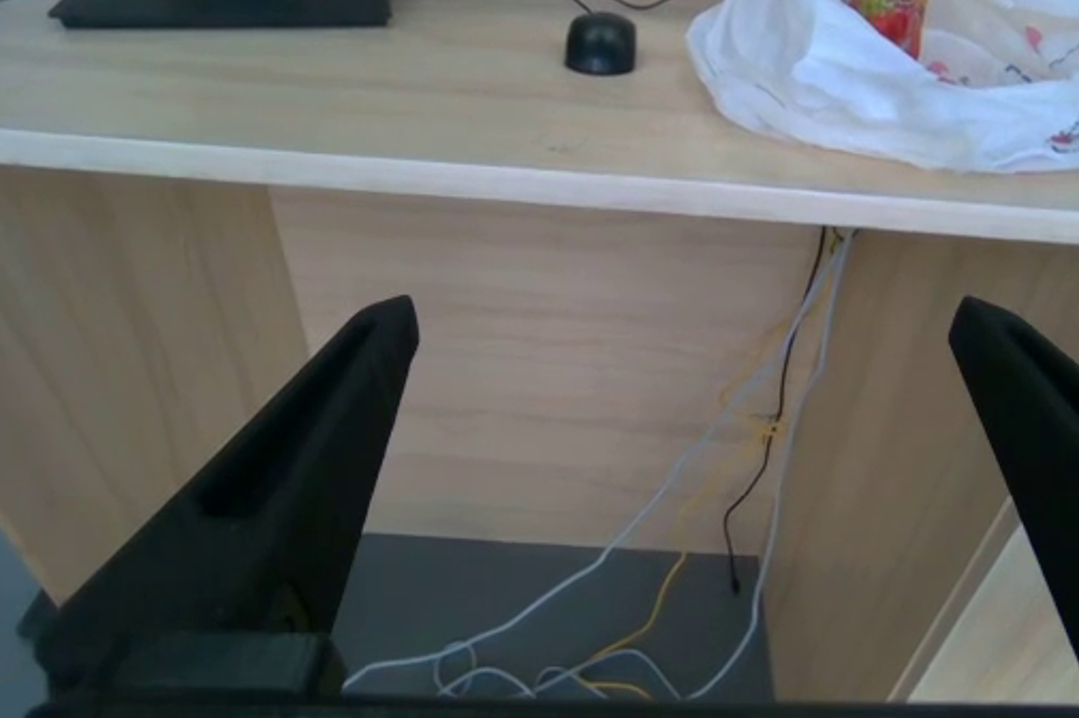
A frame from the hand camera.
(1) Does the black mouse @ 603,41 fit in 0.03 m of space side to side? (Y/N)
Solution: N
(2) Any idea how far the black mouse @ 603,41 is from the bag @ 1020,97?
Solution: Roughly 0.27 m.
(3) From the camera, how far is the black mouse @ 603,41?
Solution: Around 0.48 m.
